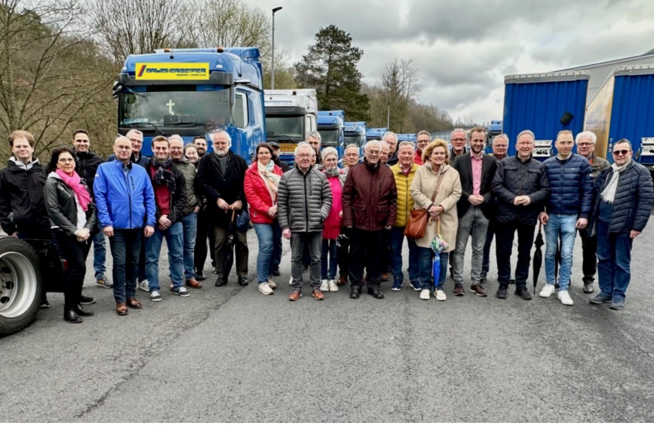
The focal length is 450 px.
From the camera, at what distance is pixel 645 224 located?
4844 mm

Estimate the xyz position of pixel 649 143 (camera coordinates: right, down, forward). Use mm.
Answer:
(8089, -1880, 11195)

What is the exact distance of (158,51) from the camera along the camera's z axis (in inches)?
384

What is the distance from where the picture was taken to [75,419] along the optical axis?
2785 millimetres

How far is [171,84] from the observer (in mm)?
8641

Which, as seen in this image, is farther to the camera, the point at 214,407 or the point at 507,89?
the point at 507,89

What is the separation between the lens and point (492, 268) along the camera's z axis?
674 centimetres

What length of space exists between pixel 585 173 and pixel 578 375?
267 cm

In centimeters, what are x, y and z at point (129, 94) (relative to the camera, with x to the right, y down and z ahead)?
(-387, -244, 877)

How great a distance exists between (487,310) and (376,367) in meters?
1.98

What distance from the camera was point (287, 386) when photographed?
3.21 meters

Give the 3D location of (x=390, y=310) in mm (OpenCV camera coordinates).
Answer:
(705, 1026, 4957)

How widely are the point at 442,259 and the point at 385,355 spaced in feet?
6.61

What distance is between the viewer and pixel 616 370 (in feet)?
11.5

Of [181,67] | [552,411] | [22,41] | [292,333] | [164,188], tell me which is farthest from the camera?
[22,41]

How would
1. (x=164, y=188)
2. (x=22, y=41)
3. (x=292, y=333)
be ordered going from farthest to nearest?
(x=22, y=41) > (x=164, y=188) > (x=292, y=333)

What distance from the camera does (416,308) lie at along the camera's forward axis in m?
5.02

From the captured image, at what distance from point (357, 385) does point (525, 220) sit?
3.16 m

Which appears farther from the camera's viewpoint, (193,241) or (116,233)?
(193,241)

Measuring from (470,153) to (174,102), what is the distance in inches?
229

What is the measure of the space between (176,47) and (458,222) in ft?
62.4

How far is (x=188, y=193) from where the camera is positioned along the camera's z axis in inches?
224

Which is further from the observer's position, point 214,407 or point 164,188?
point 164,188
